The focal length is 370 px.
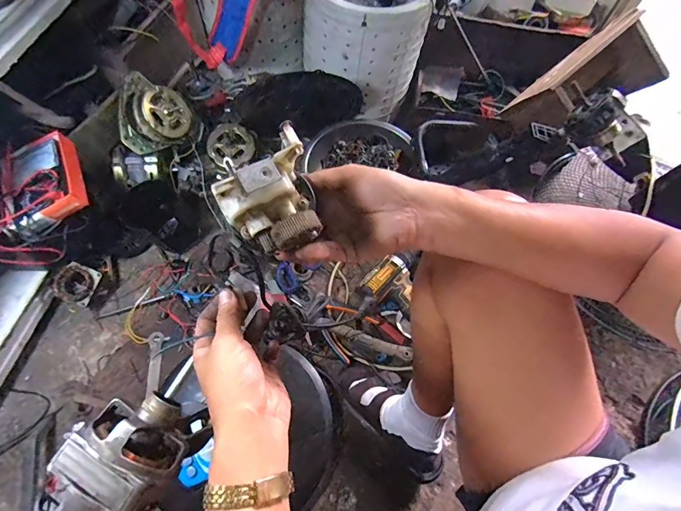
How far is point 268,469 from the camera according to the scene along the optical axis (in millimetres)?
244

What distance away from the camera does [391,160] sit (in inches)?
33.75

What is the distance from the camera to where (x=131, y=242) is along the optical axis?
830mm

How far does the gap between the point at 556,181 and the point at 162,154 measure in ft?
3.206

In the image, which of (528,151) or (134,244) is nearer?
(134,244)

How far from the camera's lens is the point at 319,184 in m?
0.326

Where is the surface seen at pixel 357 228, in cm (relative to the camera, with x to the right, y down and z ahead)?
(1.4, -2.4, 32.2)

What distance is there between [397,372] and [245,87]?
29.25 inches

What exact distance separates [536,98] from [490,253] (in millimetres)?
644

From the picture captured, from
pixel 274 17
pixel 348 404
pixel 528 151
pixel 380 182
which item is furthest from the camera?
pixel 528 151

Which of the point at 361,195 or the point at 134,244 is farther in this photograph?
the point at 134,244

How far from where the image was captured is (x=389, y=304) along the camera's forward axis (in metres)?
0.792

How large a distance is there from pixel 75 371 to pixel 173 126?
1.756ft

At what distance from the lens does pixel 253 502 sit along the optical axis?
0.754ft

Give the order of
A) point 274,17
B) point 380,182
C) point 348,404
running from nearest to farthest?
1. point 380,182
2. point 348,404
3. point 274,17

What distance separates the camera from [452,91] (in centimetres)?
97.6

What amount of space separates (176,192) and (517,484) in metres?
0.839

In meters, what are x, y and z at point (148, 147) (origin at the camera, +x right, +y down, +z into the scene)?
(-0.417, -0.235, 0.805)

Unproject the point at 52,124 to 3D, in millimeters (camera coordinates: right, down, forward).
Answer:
(-564, -258, 727)

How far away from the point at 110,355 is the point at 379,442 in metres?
0.552

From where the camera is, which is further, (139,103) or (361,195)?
(139,103)

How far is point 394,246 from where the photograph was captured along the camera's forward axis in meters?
0.309

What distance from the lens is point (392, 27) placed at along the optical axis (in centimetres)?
73.0
